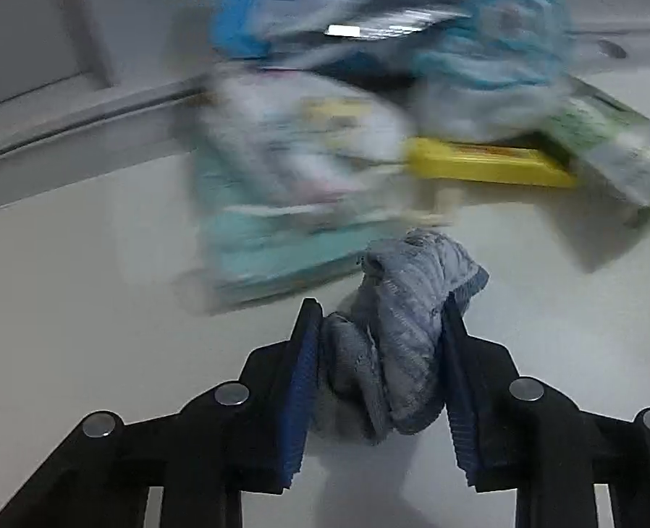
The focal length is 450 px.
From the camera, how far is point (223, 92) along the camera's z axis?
0.161 meters

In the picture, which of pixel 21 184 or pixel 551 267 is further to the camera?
pixel 21 184

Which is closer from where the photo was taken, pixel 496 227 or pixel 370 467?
pixel 370 467

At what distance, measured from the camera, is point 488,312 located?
148 mm

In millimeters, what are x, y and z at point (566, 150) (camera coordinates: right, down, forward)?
(97, -44, 156)

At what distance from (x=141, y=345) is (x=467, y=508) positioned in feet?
0.395

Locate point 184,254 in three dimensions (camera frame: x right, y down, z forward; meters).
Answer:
(-0.055, -0.002, 0.168)

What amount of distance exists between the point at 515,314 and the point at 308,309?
3.09 inches

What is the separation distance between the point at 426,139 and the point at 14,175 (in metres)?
0.214

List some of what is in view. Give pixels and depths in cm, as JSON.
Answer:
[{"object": "crumpled grey-blue rag", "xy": [404, 323], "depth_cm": 10.5}, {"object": "pale printed packet", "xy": [292, 171], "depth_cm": 14.7}, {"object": "green-and-white carton", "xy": [625, 142], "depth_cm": 14.5}, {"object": "white desk", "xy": [10, 345], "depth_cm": 14.9}, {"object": "yellow box", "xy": [488, 162], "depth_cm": 16.1}]

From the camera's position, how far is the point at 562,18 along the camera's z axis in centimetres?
15.2

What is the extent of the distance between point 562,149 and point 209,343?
154mm

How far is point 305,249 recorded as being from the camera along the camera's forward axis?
15.2 cm

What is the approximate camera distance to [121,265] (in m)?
0.167

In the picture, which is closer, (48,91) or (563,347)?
(563,347)

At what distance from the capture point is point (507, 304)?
149 mm

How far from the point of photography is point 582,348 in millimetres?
138

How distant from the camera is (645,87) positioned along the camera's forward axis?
209mm
